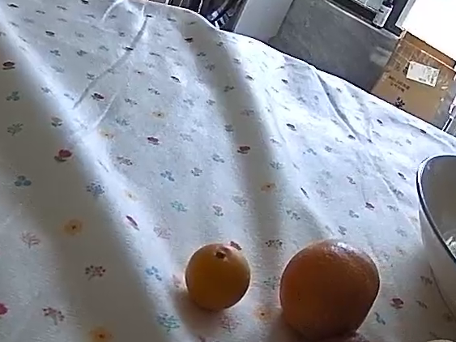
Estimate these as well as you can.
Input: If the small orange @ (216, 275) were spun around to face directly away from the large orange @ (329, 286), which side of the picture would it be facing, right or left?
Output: left
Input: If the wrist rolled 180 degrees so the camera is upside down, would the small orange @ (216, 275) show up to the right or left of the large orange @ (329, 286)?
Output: right
